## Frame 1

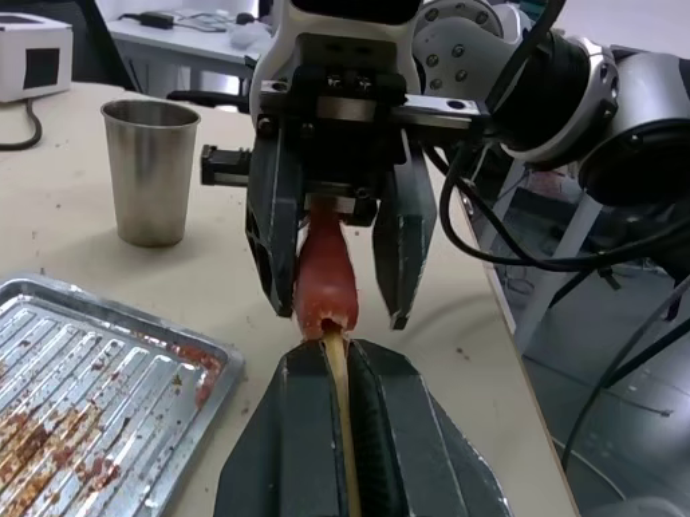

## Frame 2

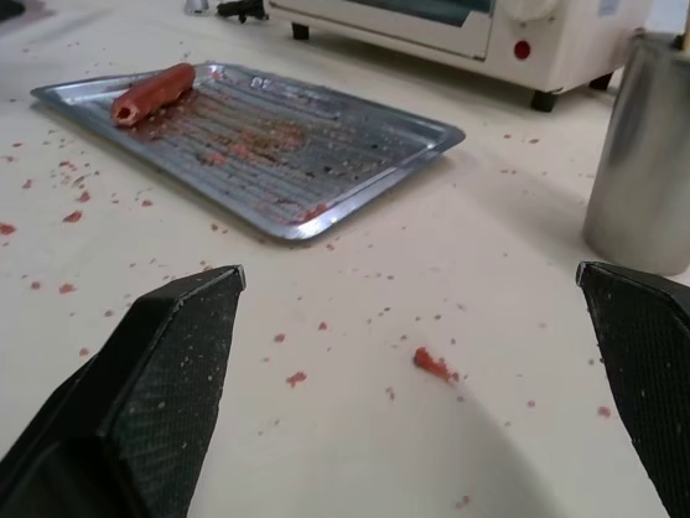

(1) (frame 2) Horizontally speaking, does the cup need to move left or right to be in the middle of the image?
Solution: left
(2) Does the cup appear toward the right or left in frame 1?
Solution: left
